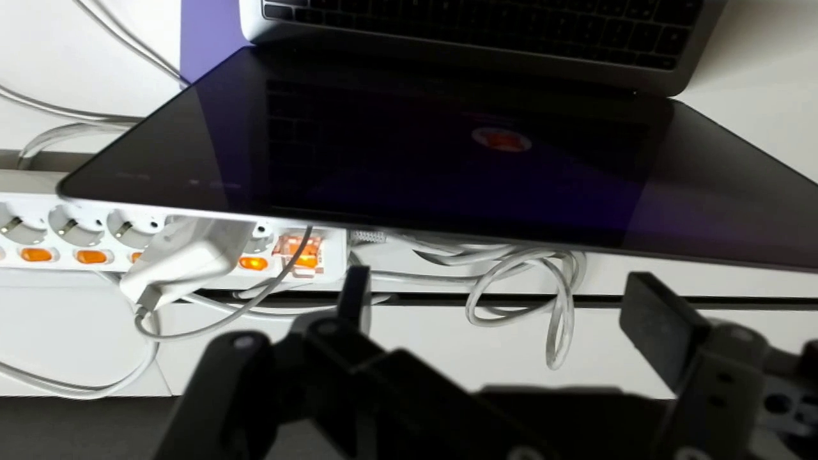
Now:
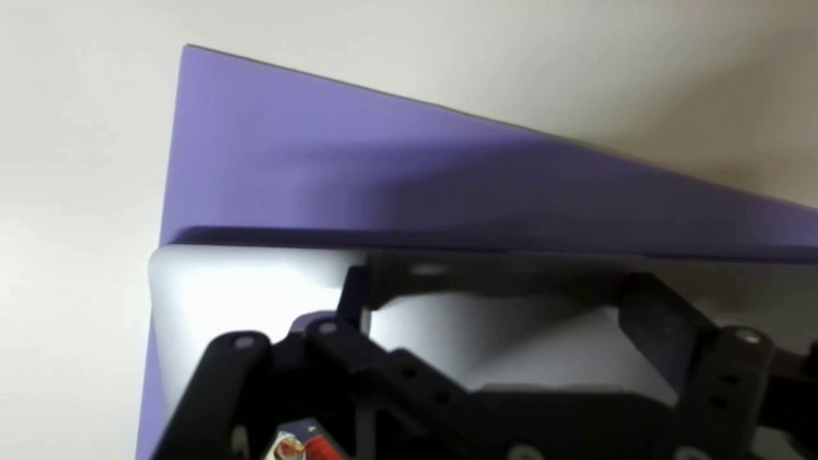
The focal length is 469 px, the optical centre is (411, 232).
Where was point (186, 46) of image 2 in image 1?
out of view
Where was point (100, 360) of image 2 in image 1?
out of view
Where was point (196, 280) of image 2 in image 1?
out of view
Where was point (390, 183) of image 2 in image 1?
out of view
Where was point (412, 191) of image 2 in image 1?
out of view
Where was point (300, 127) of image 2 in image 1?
out of view
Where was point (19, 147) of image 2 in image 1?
out of view
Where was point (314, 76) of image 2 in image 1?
out of view
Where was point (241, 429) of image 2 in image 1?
on the gripper
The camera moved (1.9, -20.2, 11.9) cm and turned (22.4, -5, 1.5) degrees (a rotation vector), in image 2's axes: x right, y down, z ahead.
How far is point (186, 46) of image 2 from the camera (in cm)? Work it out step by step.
Same point in image 1: out of view, so can't triangulate
Depth ≈ 16.0 cm
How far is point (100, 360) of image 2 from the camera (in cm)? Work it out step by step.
Same point in image 1: out of view, so can't triangulate
Depth ≈ 19.1 cm
